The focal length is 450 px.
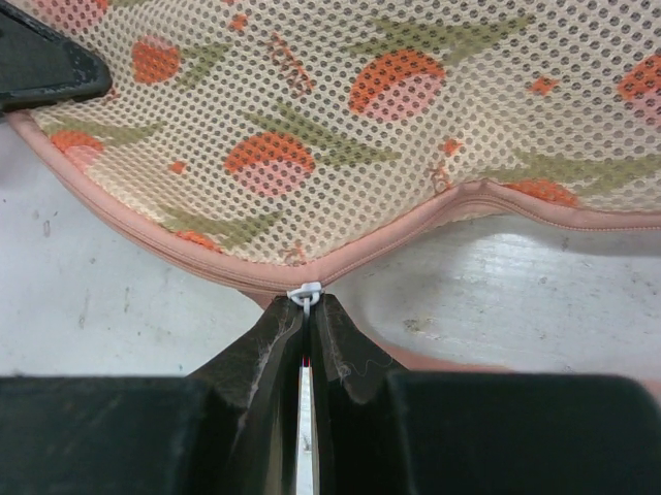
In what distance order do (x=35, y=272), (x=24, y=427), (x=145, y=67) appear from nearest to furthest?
(x=24, y=427)
(x=145, y=67)
(x=35, y=272)

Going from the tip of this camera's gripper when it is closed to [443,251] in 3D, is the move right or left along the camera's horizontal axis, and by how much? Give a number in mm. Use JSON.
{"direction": "right", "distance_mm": 53}

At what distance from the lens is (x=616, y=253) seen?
15.7 centimetres

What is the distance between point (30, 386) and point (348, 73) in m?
0.14

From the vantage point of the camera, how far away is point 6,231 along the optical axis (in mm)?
302

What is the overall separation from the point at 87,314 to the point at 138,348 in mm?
47

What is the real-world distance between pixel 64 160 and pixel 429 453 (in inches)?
6.34

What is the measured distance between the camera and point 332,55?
0.15m

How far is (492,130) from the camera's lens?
14.2 centimetres

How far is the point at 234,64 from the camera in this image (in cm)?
15.8

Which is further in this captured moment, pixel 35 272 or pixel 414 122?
pixel 35 272

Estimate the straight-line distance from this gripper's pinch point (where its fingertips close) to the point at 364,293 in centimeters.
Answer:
4.8

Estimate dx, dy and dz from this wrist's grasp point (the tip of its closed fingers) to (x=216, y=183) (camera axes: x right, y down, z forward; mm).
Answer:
(-30, -40, 2)

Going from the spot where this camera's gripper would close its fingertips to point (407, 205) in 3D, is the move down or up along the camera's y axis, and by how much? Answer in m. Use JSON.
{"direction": "up", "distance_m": 0.031}

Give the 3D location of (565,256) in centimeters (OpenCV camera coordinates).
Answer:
(8.4, 0.3, 16.3)

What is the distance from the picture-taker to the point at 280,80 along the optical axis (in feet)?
0.50

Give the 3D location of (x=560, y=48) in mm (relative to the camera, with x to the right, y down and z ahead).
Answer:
(70, -61, 139)

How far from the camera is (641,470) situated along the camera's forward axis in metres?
0.03

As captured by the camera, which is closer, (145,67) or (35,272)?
(145,67)

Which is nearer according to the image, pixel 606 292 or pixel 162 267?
pixel 606 292

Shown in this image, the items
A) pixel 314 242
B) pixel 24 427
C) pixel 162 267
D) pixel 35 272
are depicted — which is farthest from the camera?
pixel 35 272

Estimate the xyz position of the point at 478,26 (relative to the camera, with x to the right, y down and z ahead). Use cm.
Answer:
(4.7, -7.0, 14.2)

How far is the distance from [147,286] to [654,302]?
0.23 metres

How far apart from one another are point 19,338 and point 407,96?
28.4cm

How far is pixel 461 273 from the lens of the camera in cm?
17.7

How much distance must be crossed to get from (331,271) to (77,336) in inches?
7.87

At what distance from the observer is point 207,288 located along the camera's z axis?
8.90 inches
